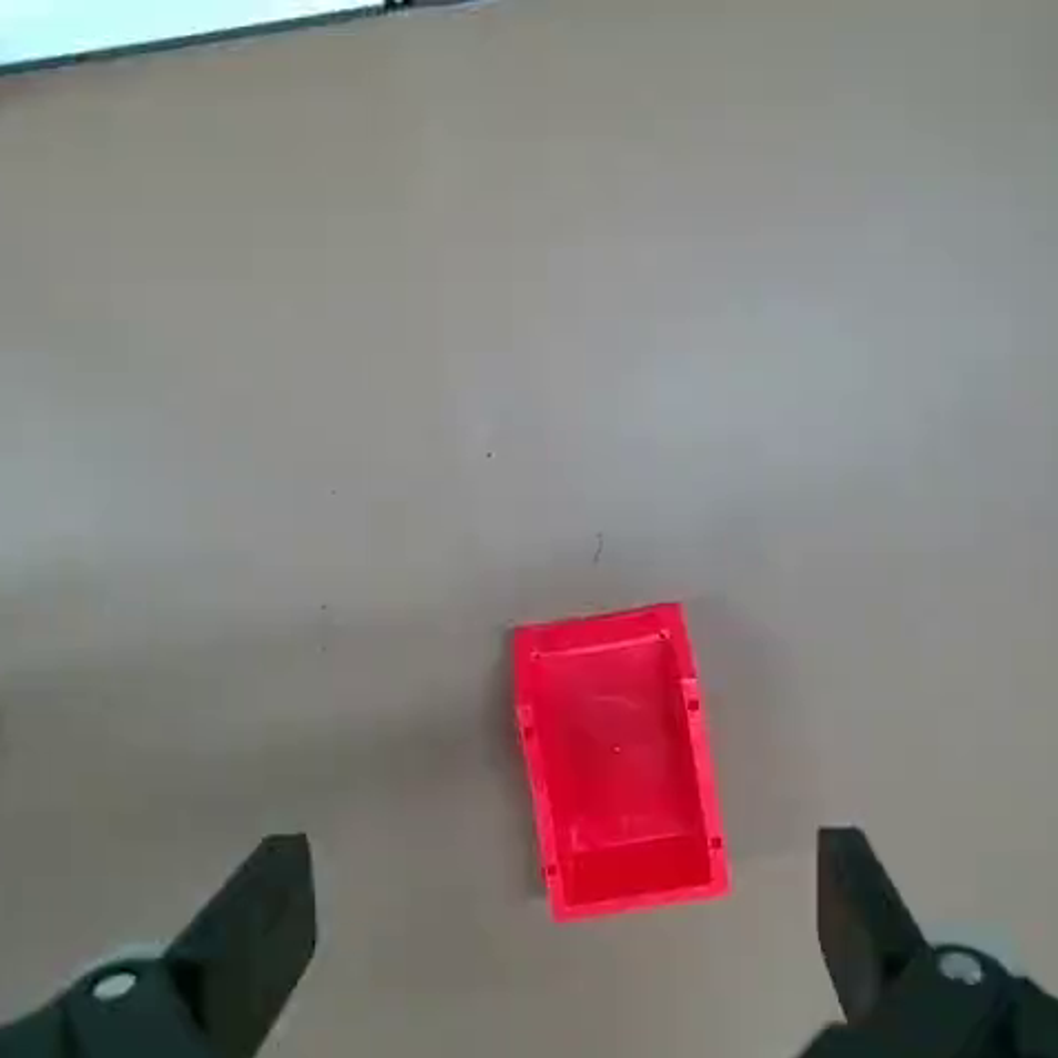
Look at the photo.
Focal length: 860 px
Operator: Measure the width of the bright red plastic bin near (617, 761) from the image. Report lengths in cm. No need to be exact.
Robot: 11 cm
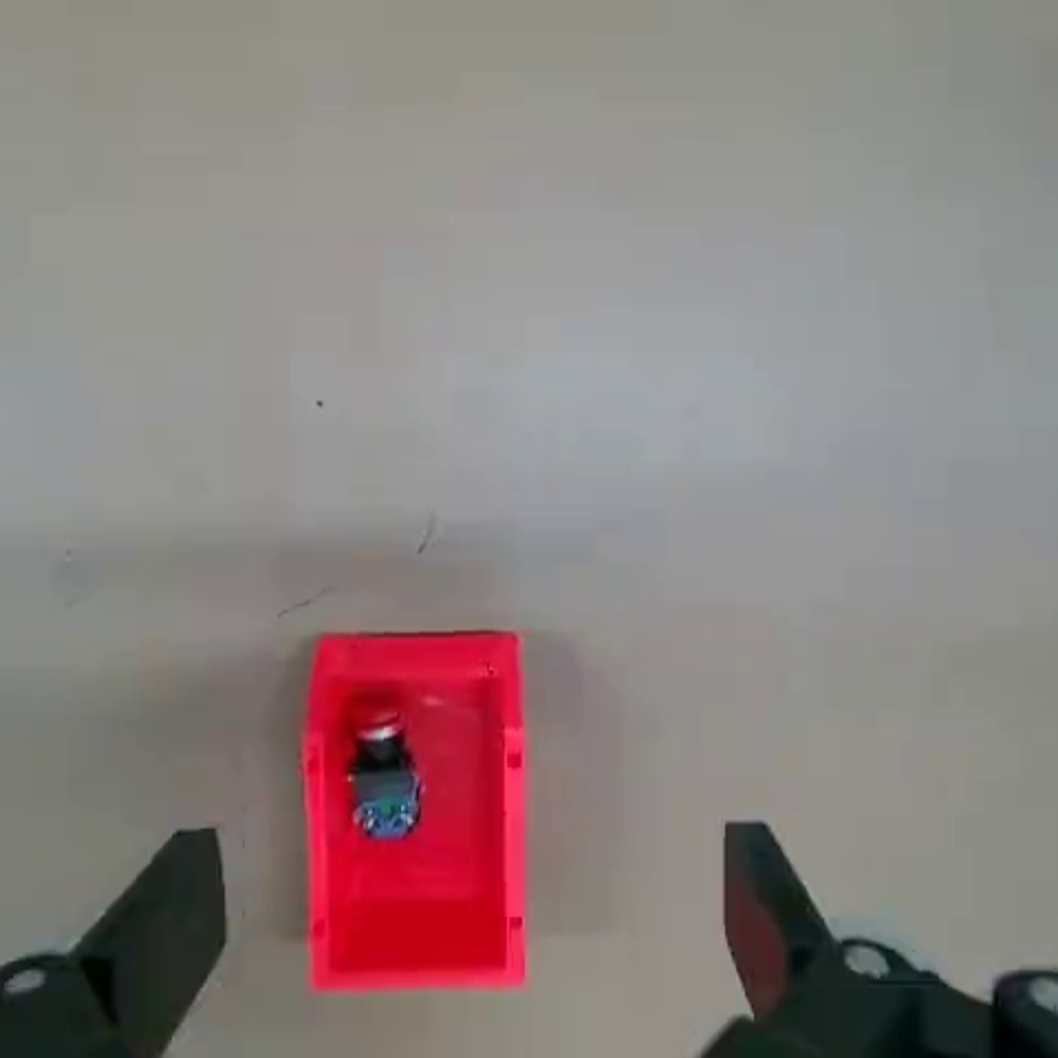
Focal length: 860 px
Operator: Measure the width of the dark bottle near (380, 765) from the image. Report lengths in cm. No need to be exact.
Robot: 4 cm
